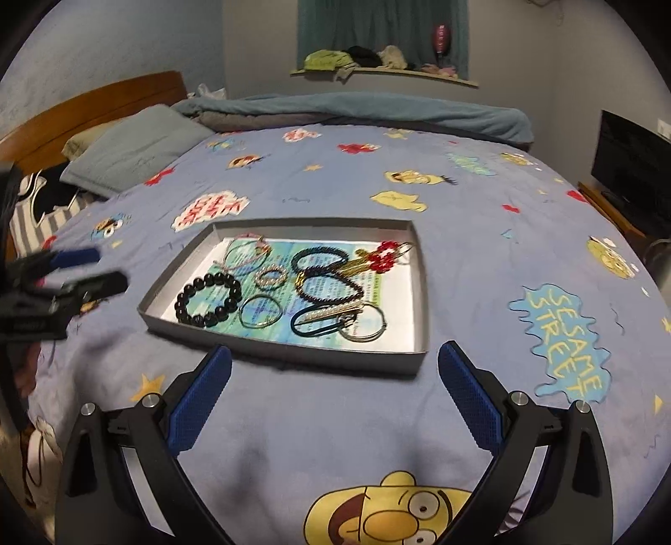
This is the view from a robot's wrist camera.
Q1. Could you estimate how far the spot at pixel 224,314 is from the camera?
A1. The camera is 24.9 centimetres from the spot at pixel 224,314.

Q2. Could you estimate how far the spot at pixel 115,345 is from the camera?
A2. The camera is 22.0 centimetres from the spot at pixel 115,345.

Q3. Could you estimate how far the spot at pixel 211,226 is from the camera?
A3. The camera is 35.7 centimetres from the spot at pixel 211,226.

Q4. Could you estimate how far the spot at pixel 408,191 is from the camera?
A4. The camera is 45.4 centimetres from the spot at pixel 408,191.

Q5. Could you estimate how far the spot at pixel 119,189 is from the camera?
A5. The camera is 58.8 centimetres from the spot at pixel 119,189.

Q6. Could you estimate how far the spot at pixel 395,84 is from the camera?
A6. The camera is 167.3 centimetres from the spot at pixel 395,84.

